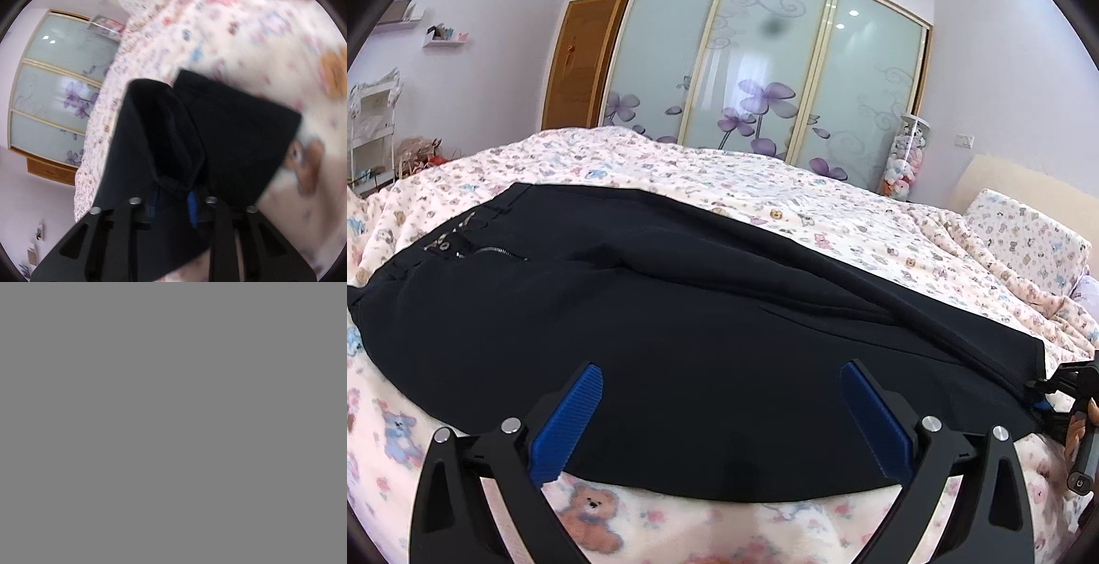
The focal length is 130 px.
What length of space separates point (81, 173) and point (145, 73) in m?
1.087

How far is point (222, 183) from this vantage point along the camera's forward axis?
0.092m

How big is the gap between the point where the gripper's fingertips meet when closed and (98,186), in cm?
33.3

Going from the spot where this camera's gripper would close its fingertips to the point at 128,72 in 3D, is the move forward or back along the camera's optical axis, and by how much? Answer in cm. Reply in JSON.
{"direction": "forward", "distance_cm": 21.6}

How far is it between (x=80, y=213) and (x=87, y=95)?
5.450 feet

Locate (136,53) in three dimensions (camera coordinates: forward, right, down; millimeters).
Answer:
(308, -104, -245)

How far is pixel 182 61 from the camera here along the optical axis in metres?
0.145

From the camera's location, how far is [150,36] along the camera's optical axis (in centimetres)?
26.3

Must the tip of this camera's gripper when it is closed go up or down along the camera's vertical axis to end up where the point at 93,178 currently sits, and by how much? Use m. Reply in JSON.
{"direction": "down", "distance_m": 0.102}

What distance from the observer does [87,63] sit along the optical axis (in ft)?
4.643

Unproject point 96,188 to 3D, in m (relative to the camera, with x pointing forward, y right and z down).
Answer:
(0.356, -0.243, 0.150)

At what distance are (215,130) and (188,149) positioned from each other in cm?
2.8

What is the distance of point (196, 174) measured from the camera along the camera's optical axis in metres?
0.103

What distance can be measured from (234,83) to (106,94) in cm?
74.1

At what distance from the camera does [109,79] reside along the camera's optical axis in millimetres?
766

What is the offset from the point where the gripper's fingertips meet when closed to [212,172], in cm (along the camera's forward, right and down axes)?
(-3.1, 2.9, -1.2)

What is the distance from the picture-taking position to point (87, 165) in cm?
84.0

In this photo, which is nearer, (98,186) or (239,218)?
(239,218)

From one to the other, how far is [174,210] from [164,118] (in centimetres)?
9.2

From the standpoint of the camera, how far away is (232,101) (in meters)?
0.094

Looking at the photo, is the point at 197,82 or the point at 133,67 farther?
the point at 133,67

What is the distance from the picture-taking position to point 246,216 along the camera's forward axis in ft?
0.201

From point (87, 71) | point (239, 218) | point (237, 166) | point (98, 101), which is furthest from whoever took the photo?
point (87, 71)

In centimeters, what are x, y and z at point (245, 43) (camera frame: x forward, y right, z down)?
(8.6, 6.7, -9.2)

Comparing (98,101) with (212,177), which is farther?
(98,101)

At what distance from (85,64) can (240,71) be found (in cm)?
216.7

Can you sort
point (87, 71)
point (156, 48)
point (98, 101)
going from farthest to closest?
point (87, 71) → point (98, 101) → point (156, 48)
